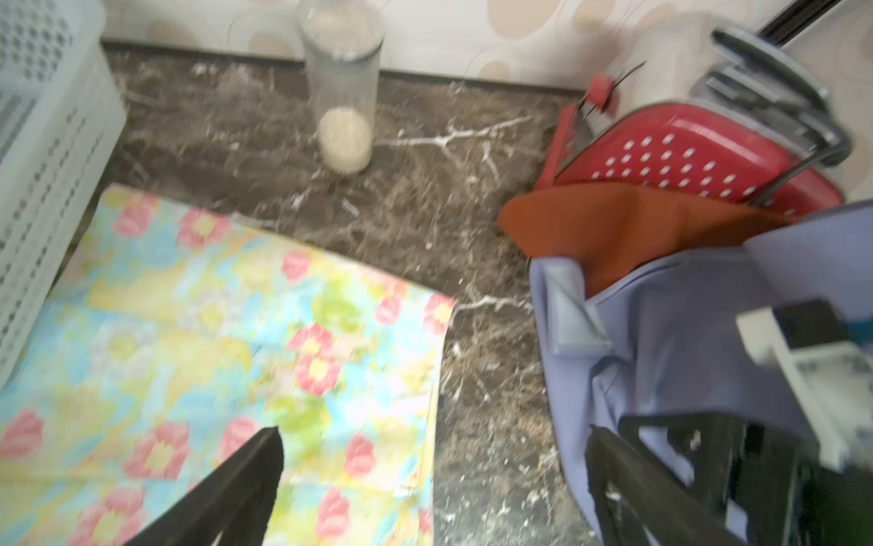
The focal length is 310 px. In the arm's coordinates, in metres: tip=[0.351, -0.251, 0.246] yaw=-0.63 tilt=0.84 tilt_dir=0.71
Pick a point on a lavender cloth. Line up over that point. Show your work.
Lavender cloth: at (677, 365)
Where the gripper would land: (375, 404)
Gap right in the image ≈ 0.319 m
Gap up in the image ≈ 0.036 m
Image right, in the arm's axes = (cos(yaw), sin(yaw)) = (cos(-0.63), sin(-0.63)) = (0.808, -0.589)
Image up, in the arm's axes = (-sin(yaw), cos(yaw)) = (0.589, 0.808)
Move = gap right · image right + gap up · image up = 0.319 · (0.808, -0.589) + 0.036 · (0.589, 0.808) = (0.279, -0.159) m
Goal = tip + move = (0.351, -0.251) + (0.279, -0.159) = (0.630, -0.410) m
Distance to move = √(0.279² + (-0.159)²) = 0.321 m
Already lined up (within 0.02 m)? 0.321 ≥ 0.02, so no
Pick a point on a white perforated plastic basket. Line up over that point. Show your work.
White perforated plastic basket: at (80, 135)
Where the gripper would land: (375, 404)
Gap right in the image ≈ -0.286 m
Gap up in the image ≈ 0.221 m
Image right, in the arm's axes = (cos(yaw), sin(yaw)) = (cos(-0.63), sin(-0.63)) = (0.808, -0.589)
Image up, in the arm's axes = (-sin(yaw), cos(yaw)) = (0.589, 0.808)
Move = gap right · image right + gap up · image up = -0.286 · (0.808, -0.589) + 0.221 · (0.589, 0.808) = (-0.101, 0.347) m
Goal = tip + move = (0.351, -0.251) + (-0.101, 0.347) = (0.250, 0.096) m
Distance to move = √((-0.101)² + 0.347²) = 0.361 m
Already lined up (within 0.02 m)? 0.361 ≥ 0.02, so no
